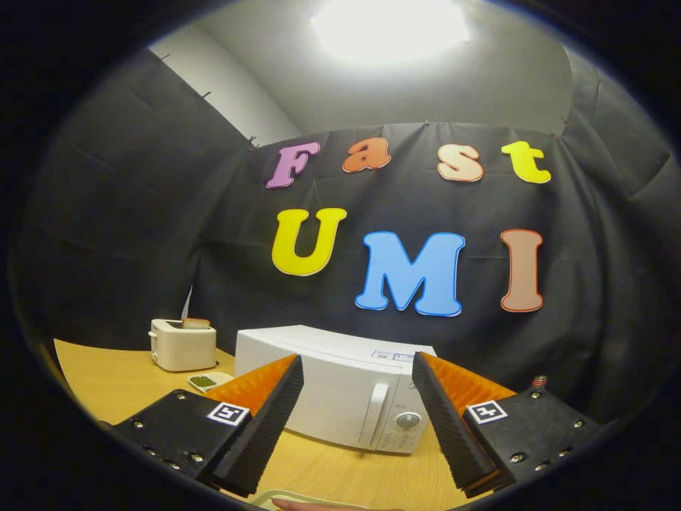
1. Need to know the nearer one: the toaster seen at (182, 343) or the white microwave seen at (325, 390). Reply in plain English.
Of the toaster seen at (182, 343) and the white microwave seen at (325, 390), the lower depth value goes to the white microwave.
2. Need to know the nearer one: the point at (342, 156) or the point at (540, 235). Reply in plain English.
Of the point at (342, 156) and the point at (540, 235), the lower depth value goes to the point at (540, 235).
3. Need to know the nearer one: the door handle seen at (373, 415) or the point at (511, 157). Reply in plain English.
Of the door handle seen at (373, 415) and the point at (511, 157), the lower depth value goes to the door handle seen at (373, 415).
